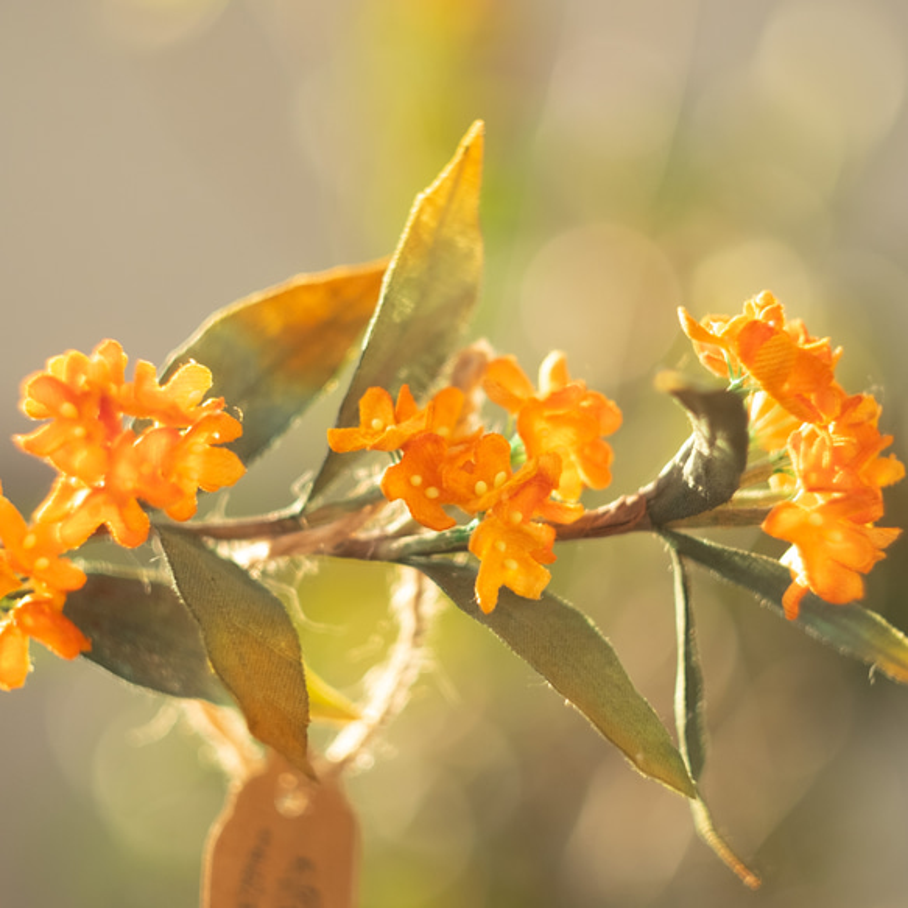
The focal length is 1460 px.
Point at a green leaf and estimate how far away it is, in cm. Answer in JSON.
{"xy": [419, 296], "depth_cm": 20.3}
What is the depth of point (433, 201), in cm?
20.1
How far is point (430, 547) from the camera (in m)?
0.195
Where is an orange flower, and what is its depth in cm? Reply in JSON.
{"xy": [122, 450], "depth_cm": 17.4}
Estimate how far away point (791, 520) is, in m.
0.172
